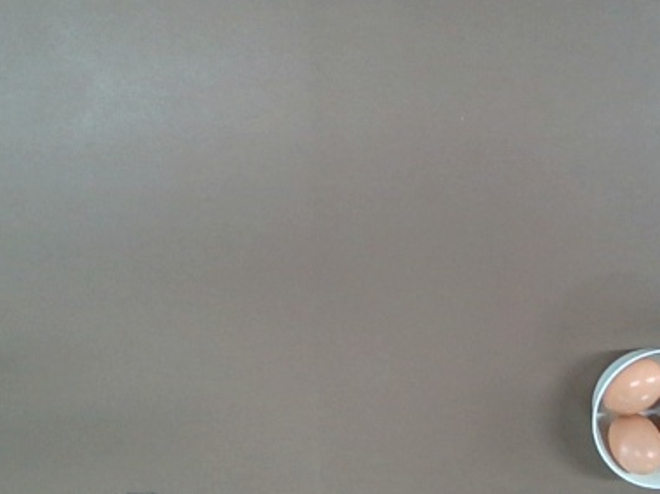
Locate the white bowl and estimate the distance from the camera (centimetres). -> (x=606, y=435), 54.2 cm
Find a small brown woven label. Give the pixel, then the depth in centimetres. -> Not visible.
